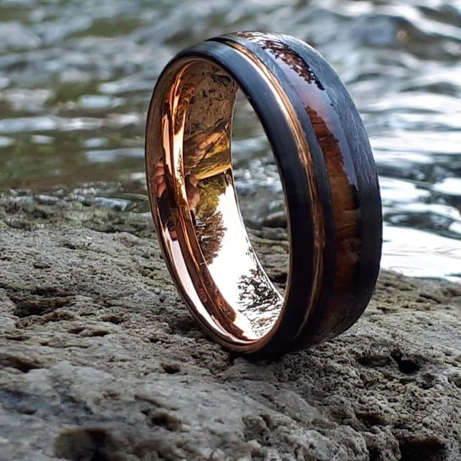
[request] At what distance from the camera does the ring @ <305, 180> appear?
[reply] 81 millimeters
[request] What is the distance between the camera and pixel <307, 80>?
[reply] 84 millimeters
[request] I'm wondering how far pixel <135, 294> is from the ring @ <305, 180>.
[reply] 25 millimeters
